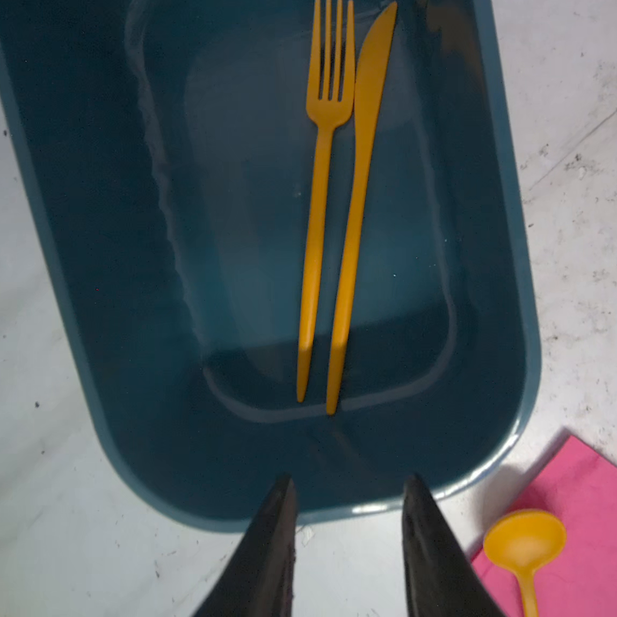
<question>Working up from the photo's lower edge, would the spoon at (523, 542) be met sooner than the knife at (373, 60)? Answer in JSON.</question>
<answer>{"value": "yes"}</answer>
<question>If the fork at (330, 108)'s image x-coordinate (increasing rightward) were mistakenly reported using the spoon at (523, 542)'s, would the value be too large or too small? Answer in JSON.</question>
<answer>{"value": "too large"}</answer>
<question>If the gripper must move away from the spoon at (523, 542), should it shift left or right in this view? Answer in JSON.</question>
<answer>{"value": "left"}</answer>
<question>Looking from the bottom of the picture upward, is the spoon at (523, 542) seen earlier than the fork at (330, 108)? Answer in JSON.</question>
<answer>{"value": "yes"}</answer>
